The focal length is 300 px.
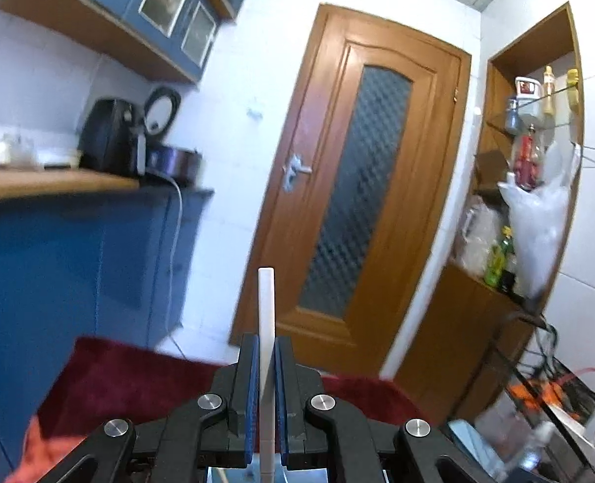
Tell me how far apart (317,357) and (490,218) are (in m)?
1.108

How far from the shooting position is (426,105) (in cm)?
132.8

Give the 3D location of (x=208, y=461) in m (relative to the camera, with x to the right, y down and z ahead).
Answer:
(-0.022, 0.056, 0.061)

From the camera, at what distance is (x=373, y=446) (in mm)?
59

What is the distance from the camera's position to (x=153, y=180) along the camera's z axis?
99.6 centimetres

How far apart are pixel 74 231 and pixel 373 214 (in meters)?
1.236

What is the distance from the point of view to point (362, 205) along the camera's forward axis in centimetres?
142.6

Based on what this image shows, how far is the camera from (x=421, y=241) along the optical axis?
143.4cm

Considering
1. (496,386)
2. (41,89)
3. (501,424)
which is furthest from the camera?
(41,89)

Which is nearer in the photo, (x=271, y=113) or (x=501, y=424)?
(x=501, y=424)

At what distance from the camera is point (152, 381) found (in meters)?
0.358

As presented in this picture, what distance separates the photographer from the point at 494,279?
3.215ft

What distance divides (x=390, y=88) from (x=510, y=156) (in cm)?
67.1

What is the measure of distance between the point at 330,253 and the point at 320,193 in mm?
290

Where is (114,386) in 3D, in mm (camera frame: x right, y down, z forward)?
(-238, 190, 313)

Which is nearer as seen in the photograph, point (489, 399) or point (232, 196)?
point (489, 399)

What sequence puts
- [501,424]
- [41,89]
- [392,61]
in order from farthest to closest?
[392,61] > [41,89] > [501,424]

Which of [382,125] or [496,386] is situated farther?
[382,125]

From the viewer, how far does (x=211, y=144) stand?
56.22 inches

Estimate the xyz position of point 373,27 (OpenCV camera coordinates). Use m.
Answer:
(0.423, -1.125, 1.269)

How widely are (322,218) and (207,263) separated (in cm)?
62.9

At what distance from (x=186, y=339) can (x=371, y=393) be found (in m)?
1.266

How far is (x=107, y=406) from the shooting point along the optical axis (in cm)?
27.7
